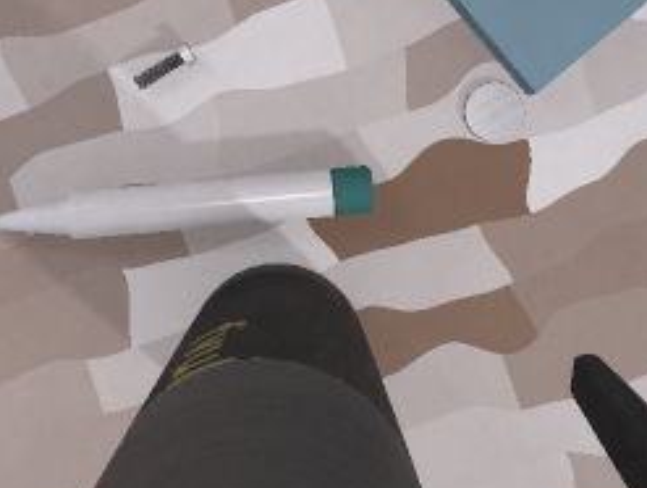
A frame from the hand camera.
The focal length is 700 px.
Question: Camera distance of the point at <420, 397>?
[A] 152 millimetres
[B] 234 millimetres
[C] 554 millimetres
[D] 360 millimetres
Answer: [B]

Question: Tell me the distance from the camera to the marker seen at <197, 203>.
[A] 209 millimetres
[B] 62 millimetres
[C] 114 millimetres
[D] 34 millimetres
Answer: [A]

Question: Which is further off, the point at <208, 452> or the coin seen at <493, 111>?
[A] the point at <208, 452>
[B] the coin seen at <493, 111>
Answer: [B]

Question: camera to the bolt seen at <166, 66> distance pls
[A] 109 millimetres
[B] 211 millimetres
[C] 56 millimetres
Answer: [B]

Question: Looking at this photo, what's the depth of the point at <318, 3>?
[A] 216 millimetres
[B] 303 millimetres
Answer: [A]

